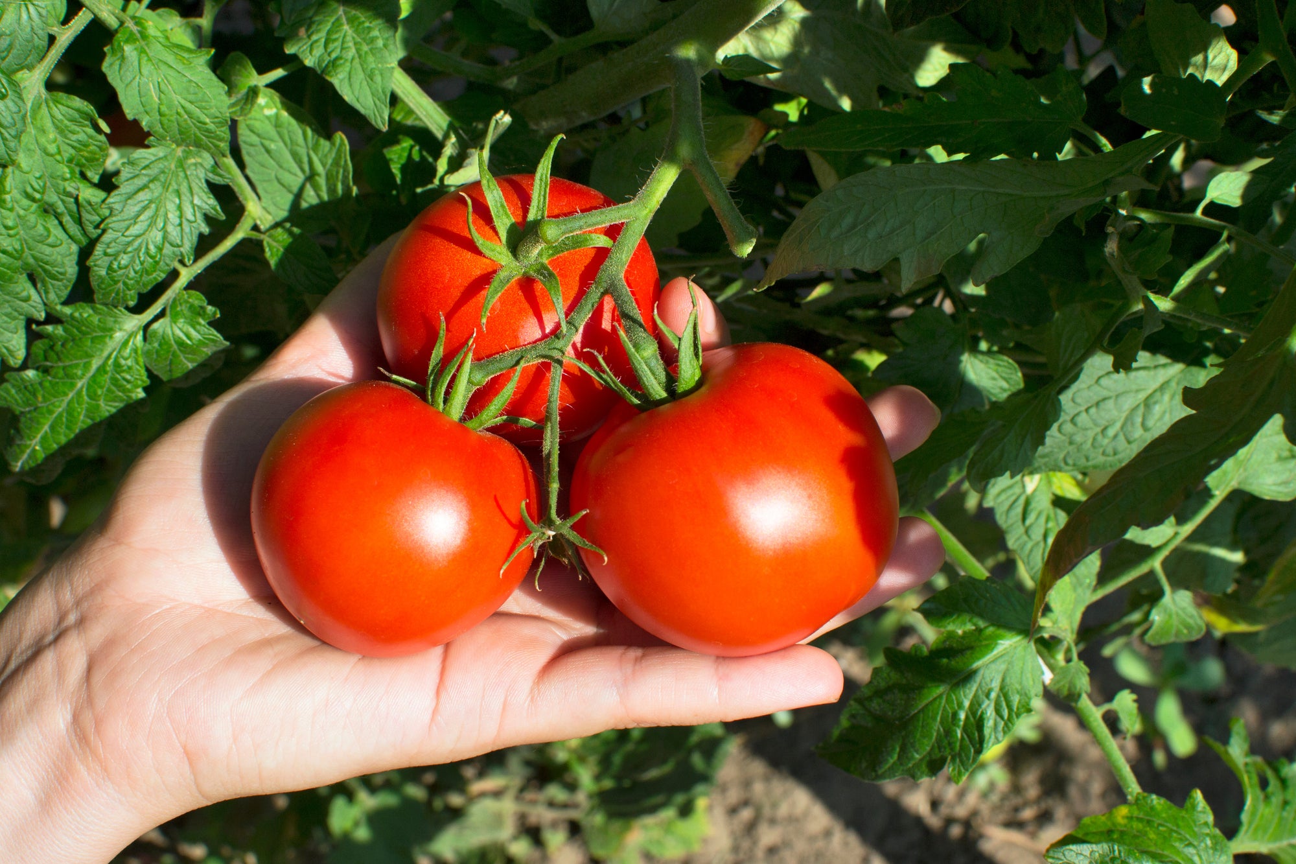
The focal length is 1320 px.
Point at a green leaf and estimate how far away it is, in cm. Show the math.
Pixel: (951, 213)
Edges: (776, 252), (1169, 139)
Size in pixels = sqrt((1169 - 776)^2 + (252 - 139)^2) = 409 px
True size: about 8.4 cm
Depth = focal length * true size / size in pixels = 1320 * 8.4 / 409 = 27.1 cm
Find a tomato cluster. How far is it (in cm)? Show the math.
Pixel: (645, 481)
Edges: (272, 440), (894, 497)
Size in pixels = sqrt((894 - 272)^2 + (497 - 440)^2) = 625 px
True size: about 13.7 cm
Depth = focal length * true size / size in pixels = 1320 * 13.7 / 625 = 28.9 cm
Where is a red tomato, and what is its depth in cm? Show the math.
Pixel: (740, 505)
Edges: (595, 580), (880, 432)
Size in pixels = sqrt((880 - 595)^2 + (580 - 432)^2) = 321 px
True size: about 7.0 cm
Depth = focal length * true size / size in pixels = 1320 * 7.0 / 321 = 28.8 cm
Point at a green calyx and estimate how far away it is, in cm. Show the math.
Pixel: (523, 233)
Edges: (495, 116), (562, 328)
Size in pixels = sqrt((562 - 495)^2 + (328 - 116)^2) = 222 px
True size: about 4.8 cm
Depth = focal length * true size / size in pixels = 1320 * 4.8 / 222 = 28.5 cm
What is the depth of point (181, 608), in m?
0.33
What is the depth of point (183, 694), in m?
0.32
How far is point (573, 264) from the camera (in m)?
0.29
